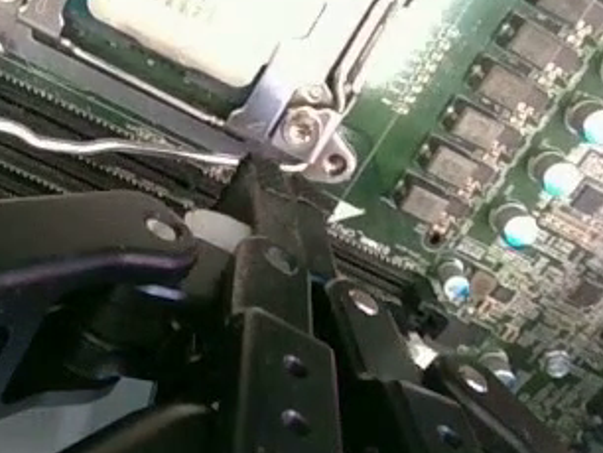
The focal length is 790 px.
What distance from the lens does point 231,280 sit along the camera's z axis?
0.11m

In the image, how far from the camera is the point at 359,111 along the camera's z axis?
0.18 meters

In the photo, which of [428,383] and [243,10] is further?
[243,10]

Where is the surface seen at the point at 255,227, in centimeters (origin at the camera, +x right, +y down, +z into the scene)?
(-0.8, 0.0, 13.2)

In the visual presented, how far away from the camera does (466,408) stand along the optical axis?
113 mm

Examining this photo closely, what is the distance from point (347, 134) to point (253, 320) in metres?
0.09

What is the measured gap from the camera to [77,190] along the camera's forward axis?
180 millimetres

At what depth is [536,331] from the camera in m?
0.21

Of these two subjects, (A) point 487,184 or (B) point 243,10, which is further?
(A) point 487,184

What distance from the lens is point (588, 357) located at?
0.22 meters

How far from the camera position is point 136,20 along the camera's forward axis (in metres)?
0.16

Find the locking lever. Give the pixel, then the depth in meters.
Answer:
(107, 142), 0.175 meters

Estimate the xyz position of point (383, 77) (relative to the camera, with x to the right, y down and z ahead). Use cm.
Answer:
(1.8, -3.3, 17.6)

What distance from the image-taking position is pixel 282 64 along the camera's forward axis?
166 mm

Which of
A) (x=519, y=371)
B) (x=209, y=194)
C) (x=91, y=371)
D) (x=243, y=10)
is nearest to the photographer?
(x=91, y=371)

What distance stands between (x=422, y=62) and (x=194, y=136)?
5.3 cm

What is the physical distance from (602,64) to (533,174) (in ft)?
0.09

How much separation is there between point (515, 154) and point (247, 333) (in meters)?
0.11
